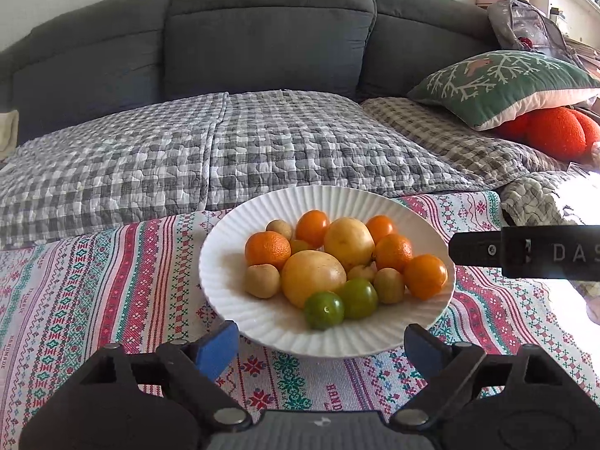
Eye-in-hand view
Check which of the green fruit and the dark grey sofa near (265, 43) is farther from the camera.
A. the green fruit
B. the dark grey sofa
B
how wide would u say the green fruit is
2.7 centimeters
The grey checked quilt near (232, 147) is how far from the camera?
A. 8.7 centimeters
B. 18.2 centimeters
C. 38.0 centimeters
C
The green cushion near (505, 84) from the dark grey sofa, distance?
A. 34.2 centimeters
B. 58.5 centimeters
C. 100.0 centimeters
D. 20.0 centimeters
B
